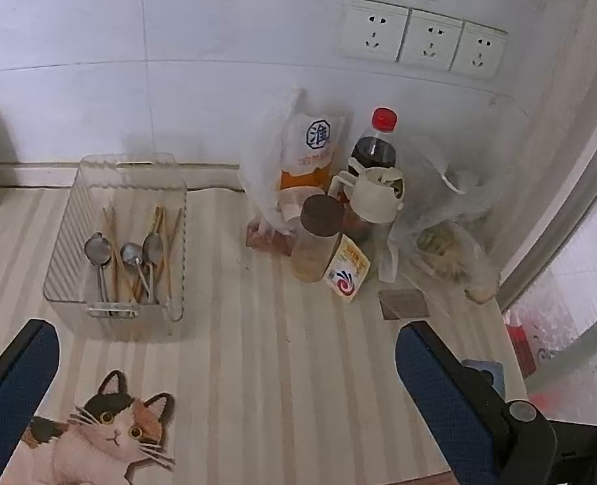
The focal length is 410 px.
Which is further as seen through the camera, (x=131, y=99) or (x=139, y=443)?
(x=131, y=99)

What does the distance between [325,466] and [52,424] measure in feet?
1.05

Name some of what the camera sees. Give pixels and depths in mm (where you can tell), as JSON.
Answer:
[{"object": "clear ribbed plastic utensil tray", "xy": [124, 248]}, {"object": "striped beige counter", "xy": [269, 353], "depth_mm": 502}]

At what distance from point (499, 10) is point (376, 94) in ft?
0.79

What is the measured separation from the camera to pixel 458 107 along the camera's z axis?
60.7 centimetres

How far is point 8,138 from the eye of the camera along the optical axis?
1.749ft

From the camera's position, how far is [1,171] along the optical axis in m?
0.57

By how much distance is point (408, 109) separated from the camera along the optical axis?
60.3cm

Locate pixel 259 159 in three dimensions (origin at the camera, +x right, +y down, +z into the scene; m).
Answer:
(-0.051, -0.112, 0.540)

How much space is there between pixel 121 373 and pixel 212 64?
16.64 inches

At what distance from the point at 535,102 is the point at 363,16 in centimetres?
31.7

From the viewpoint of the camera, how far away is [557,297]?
59.1cm

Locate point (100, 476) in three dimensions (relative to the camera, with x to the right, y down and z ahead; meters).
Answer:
(-0.203, 0.267, 0.357)

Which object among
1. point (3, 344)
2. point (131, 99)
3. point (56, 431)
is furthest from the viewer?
point (131, 99)

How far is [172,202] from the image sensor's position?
63.3 cm

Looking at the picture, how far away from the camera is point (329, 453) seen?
43.0 centimetres

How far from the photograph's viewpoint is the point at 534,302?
646mm

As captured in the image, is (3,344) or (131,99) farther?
(131,99)
